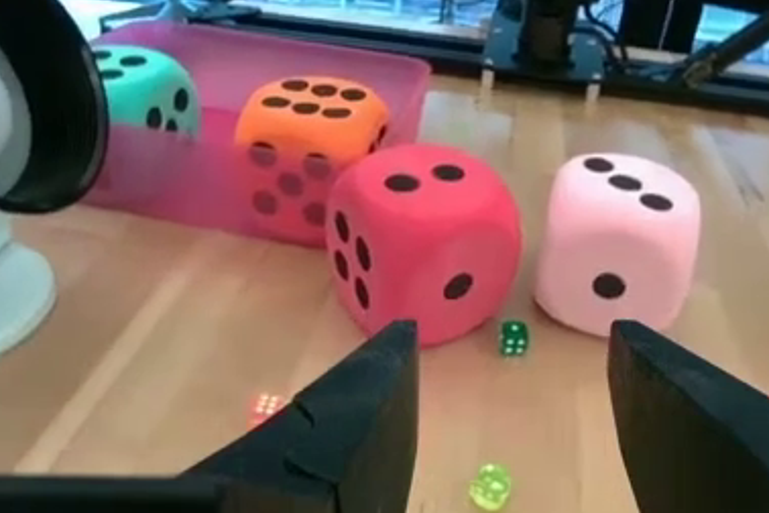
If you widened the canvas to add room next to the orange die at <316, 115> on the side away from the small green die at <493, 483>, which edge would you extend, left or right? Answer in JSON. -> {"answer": "left"}
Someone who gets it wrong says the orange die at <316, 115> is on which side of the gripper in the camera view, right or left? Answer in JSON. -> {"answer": "right"}
